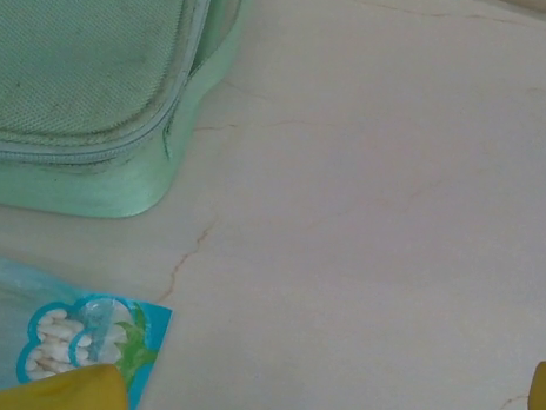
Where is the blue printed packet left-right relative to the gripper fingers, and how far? With respect to the gripper tips, the lateral displacement of the blue printed packet is 150 mm left.
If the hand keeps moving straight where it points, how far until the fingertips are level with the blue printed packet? The along-axis distance from the fingertips to the blue printed packet works out to 109 mm.
